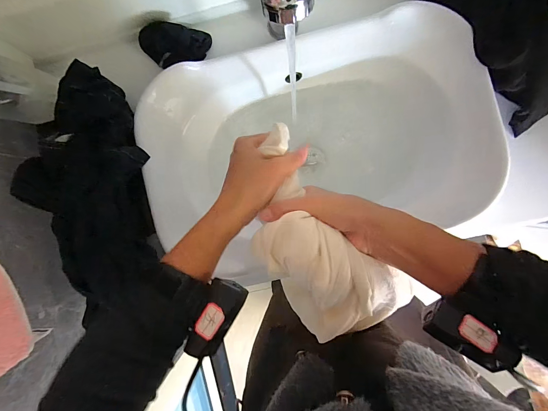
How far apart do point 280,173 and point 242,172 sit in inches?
1.59

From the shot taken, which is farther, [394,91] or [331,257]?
[394,91]

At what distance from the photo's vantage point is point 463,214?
461 mm

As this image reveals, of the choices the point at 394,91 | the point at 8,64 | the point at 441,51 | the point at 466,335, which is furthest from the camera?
the point at 394,91

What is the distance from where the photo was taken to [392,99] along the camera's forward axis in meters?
0.50

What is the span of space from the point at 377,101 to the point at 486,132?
0.17 metres

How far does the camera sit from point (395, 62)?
1.558 feet

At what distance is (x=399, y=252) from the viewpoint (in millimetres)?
295

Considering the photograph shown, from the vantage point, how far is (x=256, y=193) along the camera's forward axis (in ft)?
0.99

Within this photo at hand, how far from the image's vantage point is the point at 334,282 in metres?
0.29

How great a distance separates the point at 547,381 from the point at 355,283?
0.574 ft

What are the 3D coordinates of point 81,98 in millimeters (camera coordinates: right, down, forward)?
(-266, -148, 400)

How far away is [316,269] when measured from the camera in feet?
0.92

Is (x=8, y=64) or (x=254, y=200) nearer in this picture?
(x=254, y=200)

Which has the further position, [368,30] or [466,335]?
[368,30]

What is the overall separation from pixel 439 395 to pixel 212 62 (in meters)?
0.51

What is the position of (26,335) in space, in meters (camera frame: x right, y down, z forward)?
(-0.249, 0.130, 0.299)

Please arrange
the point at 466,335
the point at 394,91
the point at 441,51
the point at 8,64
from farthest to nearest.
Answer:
1. the point at 394,91
2. the point at 441,51
3. the point at 8,64
4. the point at 466,335

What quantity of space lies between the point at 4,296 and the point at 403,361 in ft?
1.41

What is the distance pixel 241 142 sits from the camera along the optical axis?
13.07 inches

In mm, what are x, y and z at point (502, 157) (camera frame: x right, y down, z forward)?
(322, -68, 419)

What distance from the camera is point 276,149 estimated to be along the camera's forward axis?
0.31 meters

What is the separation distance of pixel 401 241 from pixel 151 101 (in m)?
0.41
